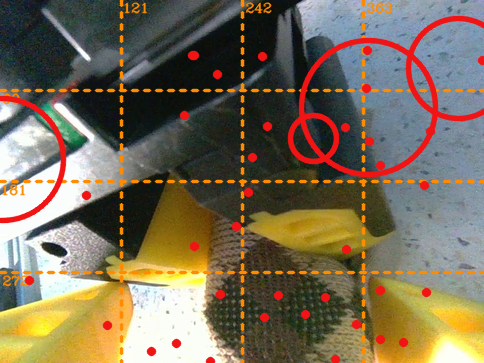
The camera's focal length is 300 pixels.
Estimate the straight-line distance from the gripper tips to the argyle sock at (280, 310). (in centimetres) 2.6
